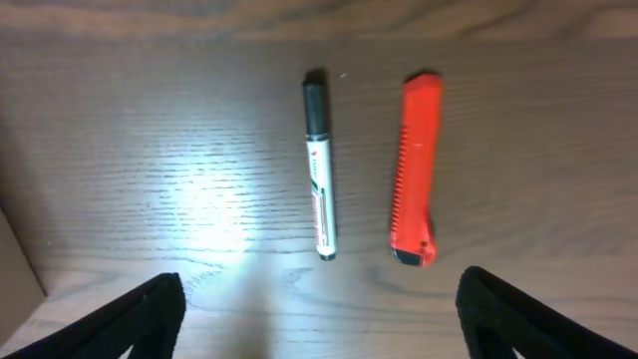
<question>Would you say the red utility knife at pixel <416, 171> lies more than 0.1 metres from where the camera is? True or false?</question>
<answer>True</answer>
<question>From the camera, how far is point <511, 34>? Reply in plain English.</question>
<answer>Roughly 0.207 metres from the viewpoint.</answer>
<question>Please tell me the depth of the black-and-white marker at pixel <318, 171> as seen from the camera. Reply in plain English.</question>
<answer>Estimated at 0.224 metres.</answer>
<question>Measure the black-and-white marker at pixel <318, 171> to the red utility knife at pixel <416, 171>, straight line. Reply in plain English.</question>
<answer>That's roughly 0.070 metres.</answer>
<question>Camera-to-point <380, 33> range? Reply in plain English.</question>
<answer>Roughly 0.203 metres.</answer>
